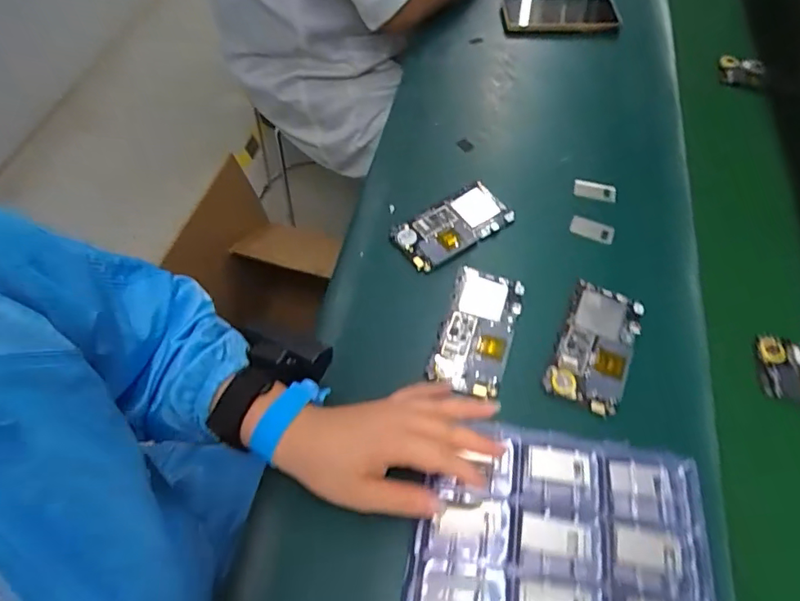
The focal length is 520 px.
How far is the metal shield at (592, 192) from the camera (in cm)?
58.3
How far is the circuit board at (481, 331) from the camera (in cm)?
48.5
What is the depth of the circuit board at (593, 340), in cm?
47.7
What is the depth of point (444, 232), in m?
0.547
